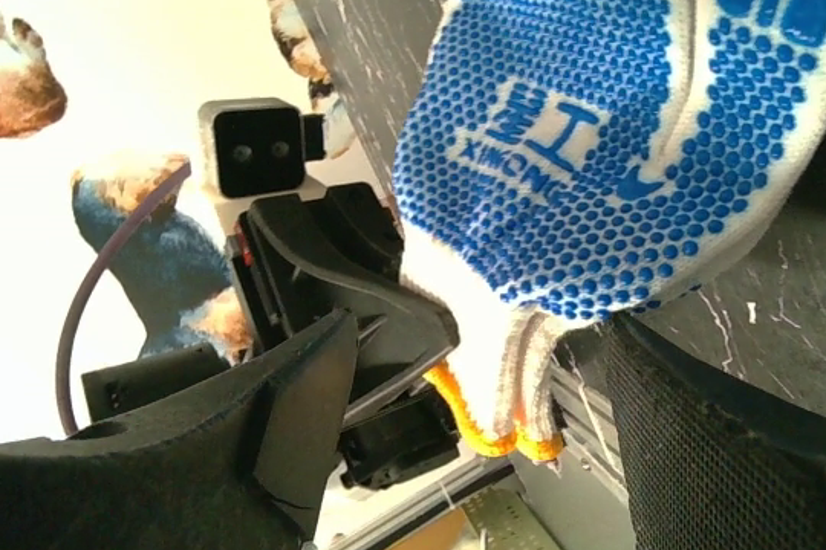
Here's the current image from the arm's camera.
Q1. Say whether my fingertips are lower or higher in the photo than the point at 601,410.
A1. higher

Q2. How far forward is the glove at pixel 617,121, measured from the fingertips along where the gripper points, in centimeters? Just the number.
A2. 4.0

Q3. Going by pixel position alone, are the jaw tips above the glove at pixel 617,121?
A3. no

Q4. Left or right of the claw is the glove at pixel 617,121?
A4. right

